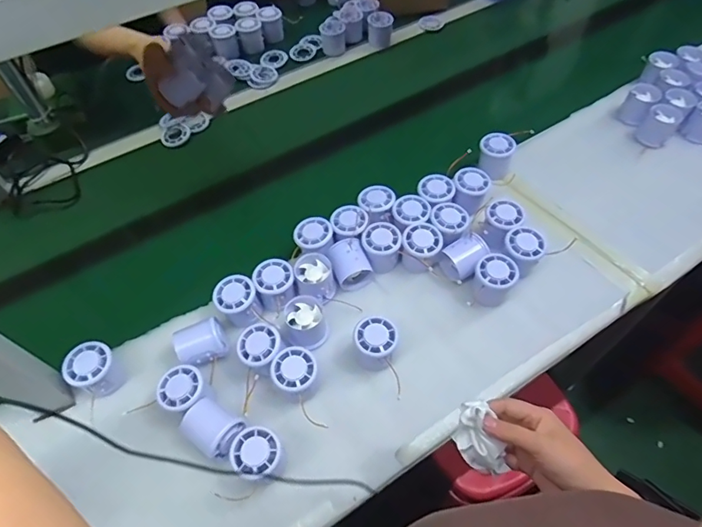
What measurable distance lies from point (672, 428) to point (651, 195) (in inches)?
32.63

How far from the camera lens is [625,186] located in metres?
0.80

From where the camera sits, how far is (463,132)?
4.612 feet

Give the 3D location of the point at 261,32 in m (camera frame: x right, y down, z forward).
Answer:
(-0.198, -0.514, 1.034)

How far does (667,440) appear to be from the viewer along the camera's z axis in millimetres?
1278

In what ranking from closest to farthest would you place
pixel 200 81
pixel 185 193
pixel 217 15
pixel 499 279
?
1. pixel 499 279
2. pixel 200 81
3. pixel 185 193
4. pixel 217 15

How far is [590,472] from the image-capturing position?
1.233 feet

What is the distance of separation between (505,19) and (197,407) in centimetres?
126.8

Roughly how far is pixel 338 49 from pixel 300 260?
0.61 metres

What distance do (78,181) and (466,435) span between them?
815mm

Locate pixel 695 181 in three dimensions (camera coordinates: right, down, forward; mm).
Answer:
(576, -137, 778)

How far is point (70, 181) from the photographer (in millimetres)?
854

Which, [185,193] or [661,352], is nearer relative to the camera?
[185,193]

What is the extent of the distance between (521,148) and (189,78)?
1.865ft

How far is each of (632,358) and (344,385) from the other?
3.308 ft

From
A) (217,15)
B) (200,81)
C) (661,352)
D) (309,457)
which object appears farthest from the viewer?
(661,352)

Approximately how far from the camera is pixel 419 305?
673 mm

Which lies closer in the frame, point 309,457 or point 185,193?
point 309,457

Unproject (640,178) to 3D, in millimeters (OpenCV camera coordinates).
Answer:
(499, -147, 802)

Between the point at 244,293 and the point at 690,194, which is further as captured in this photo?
the point at 690,194

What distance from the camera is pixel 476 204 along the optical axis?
701 millimetres

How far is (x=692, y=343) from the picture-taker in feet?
3.75

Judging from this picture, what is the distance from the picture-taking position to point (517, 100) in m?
1.48
